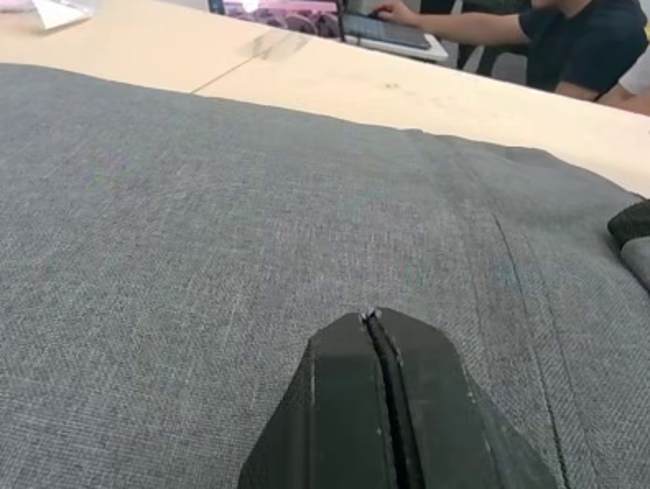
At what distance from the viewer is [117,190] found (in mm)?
170

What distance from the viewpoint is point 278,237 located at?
0.528 feet

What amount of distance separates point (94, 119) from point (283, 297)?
11.1 centimetres

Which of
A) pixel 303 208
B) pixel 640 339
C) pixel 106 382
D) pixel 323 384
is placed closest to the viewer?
pixel 323 384

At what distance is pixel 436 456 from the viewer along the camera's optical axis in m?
0.061

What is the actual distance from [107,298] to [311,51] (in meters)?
0.548

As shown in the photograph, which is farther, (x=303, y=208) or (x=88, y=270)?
(x=303, y=208)

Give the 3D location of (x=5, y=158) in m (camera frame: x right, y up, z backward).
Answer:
(-0.088, 0.023, -0.178)

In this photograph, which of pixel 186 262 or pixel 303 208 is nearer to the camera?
pixel 186 262

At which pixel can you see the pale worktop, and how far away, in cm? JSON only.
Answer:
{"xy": [455, 96], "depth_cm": 62.4}

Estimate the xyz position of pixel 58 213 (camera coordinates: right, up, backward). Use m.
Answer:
(-0.064, 0.007, -0.155)

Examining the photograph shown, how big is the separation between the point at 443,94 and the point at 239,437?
21.45 inches

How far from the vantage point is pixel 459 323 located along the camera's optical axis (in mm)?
134

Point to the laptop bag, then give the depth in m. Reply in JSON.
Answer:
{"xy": [89, 310], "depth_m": 0.124}

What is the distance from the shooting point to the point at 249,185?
18.7 centimetres

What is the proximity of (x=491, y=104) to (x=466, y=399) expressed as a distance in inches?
23.47

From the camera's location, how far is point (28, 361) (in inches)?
4.38

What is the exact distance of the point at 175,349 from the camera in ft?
0.399

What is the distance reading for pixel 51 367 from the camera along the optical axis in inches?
4.37
